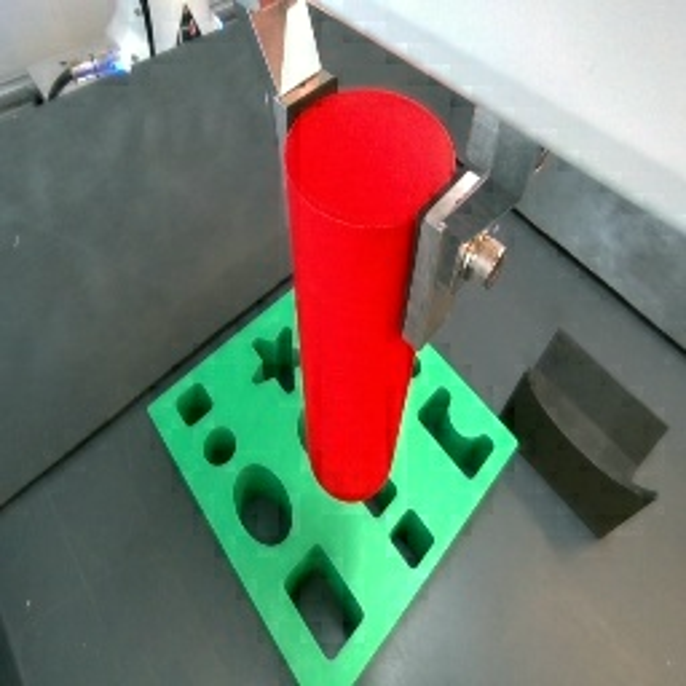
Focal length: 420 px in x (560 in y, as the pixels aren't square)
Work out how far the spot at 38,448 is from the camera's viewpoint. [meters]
0.376 meters

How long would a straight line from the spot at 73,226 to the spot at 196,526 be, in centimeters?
23.2 centimeters

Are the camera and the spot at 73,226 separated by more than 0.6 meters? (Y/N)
N

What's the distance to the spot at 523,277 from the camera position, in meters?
0.534 meters

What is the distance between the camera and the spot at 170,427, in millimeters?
356 millimeters

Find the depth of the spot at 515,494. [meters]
0.400 meters

